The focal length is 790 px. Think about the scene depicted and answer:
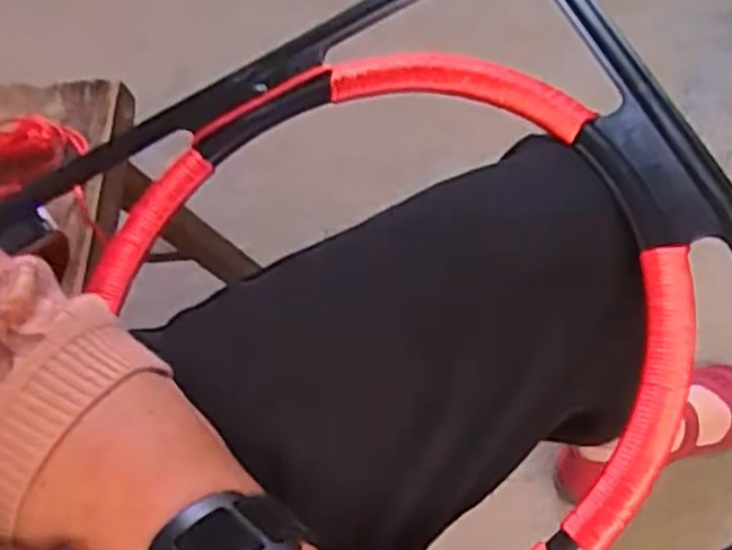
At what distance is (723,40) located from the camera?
1149 millimetres

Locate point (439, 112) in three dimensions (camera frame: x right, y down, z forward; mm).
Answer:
(38, -75, 392)

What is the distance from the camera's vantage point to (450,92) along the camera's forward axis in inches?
15.45

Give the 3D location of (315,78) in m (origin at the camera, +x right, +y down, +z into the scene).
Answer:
(-0.020, -0.093, 0.421)

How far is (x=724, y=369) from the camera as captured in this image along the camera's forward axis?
0.800 meters

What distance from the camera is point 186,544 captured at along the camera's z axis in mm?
250

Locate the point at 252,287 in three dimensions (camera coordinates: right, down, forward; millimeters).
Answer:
(-49, 8, 384)

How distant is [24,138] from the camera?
2.358 ft

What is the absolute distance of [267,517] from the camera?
261 mm

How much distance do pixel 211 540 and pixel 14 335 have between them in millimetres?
104

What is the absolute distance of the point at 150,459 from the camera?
0.277 m

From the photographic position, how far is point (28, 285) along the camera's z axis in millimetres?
322

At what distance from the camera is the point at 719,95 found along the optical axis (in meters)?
1.059
